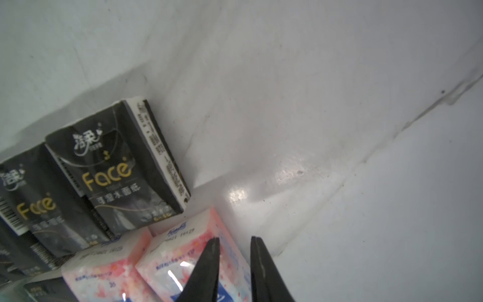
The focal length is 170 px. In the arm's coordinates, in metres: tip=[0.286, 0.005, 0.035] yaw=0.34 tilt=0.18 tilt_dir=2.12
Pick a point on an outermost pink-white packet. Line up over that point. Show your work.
Outermost pink-white packet: at (183, 251)
Spot straight below the gripper: (237, 218)
Offset right in the image ≈ -0.029 m
Offset up in the image ≈ -0.001 m
Image right, in the arm's axes = (cos(yaw), sin(yaw)) = (cos(0.34), sin(0.34)) = (0.943, 0.333)
Image up, in the arm's axes = (-sin(yaw), cos(yaw)) = (-0.333, 0.943)
Move = offset right * image right + offset up * image up = -0.029 * (0.943, 0.333) + (-0.001) * (-0.333, 0.943) = (-0.027, -0.011) m
New position = tip + move = (0.286, 0.005) + (-0.027, -0.011) = (0.259, -0.006) m
Length of the move = sqrt((-0.027)^2 + (-0.011)^2) = 0.029 m
Already lined up (within 0.02 m)? 0.029 >= 0.02, so no
